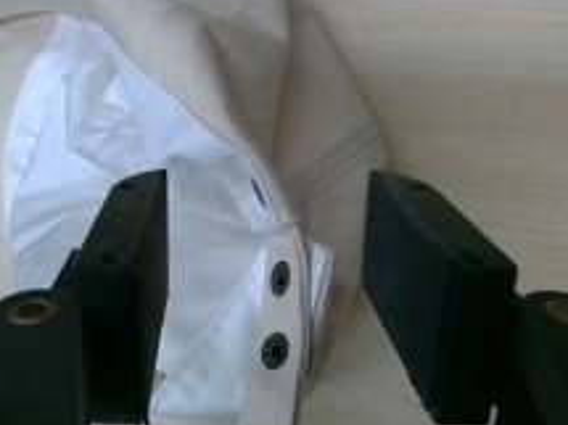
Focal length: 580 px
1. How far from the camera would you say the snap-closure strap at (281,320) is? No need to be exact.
The camera is 15 centimetres from the snap-closure strap at (281,320).
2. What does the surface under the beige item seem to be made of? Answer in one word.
Wood
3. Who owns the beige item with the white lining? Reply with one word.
Unknown
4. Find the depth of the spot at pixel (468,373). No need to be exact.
That's 8 centimetres.
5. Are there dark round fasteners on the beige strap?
Yes, the strap has dark round fasteners on it.
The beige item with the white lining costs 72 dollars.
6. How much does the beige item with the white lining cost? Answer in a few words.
72 dollars
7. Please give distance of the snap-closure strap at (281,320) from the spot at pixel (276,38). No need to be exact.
Roughly 9 centimetres in a straight line.
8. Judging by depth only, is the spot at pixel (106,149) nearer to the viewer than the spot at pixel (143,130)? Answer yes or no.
no
